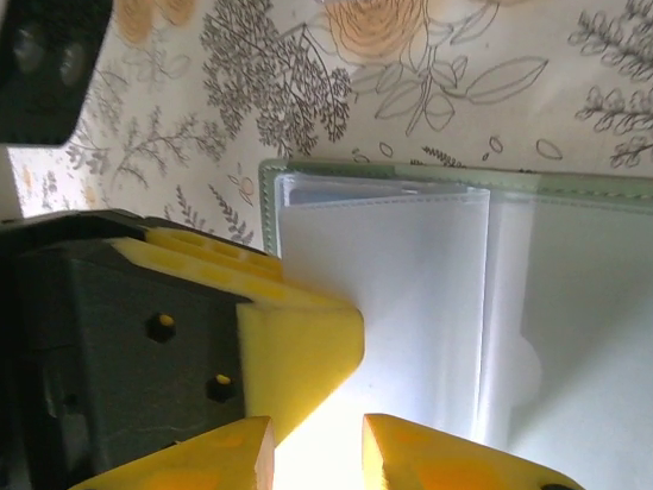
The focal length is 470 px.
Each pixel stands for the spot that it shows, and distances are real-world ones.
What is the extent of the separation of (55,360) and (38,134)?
0.180 ft

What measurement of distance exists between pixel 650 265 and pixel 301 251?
7.6 centimetres

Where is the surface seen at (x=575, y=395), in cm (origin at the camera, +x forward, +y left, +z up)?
(11.5, -6.2, -3.7)

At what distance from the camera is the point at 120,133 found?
26.5cm

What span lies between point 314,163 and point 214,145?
6.1 centimetres

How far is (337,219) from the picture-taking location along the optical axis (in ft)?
0.356

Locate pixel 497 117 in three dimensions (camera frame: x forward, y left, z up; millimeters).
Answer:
(121, -44, 33)

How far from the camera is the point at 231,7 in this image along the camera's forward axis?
0.589 ft

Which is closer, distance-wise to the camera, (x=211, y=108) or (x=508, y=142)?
(x=508, y=142)

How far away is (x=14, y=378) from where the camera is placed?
0.309ft

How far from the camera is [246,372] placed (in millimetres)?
92

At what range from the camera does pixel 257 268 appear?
0.422 feet

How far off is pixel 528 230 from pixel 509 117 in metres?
0.029

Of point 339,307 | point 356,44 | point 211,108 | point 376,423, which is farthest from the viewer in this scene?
point 211,108

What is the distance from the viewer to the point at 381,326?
0.387ft

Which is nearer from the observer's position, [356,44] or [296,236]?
[296,236]

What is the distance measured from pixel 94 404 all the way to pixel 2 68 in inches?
2.79

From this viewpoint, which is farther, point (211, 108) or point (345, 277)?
point (211, 108)

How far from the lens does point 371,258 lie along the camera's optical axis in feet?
0.367

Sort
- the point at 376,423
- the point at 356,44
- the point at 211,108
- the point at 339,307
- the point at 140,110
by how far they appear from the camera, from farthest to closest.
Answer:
the point at 140,110 → the point at 211,108 → the point at 356,44 → the point at 339,307 → the point at 376,423

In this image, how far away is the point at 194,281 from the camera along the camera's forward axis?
0.316 ft

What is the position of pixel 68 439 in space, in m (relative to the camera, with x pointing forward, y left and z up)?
(0.102, 0.059, -0.044)

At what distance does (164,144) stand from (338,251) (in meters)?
0.160
